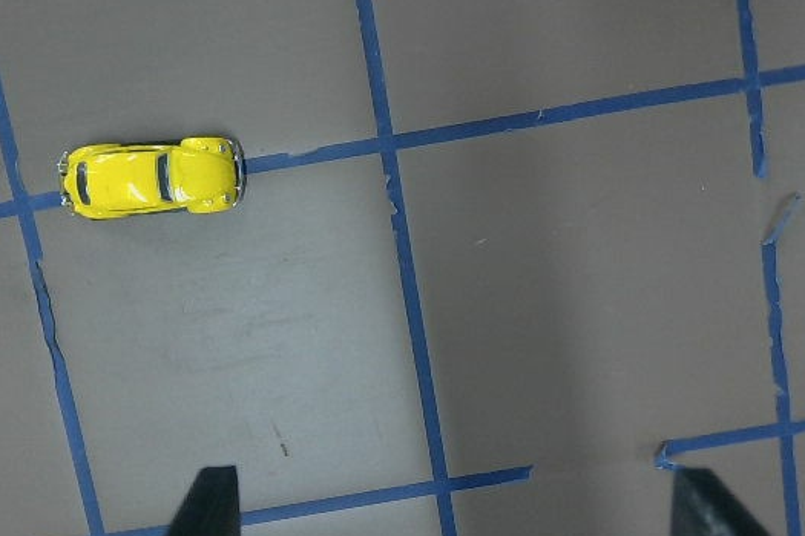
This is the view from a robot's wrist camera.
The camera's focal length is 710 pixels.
Wrist camera view: which way, up or down, to aim the gripper at the car @ [109, 181]?
up
Operator question: is the car @ [109, 181] on the right of the gripper? Yes or no?
no
how far is the car @ [109, 181] in front of gripper along the direction its pointing
27.6cm
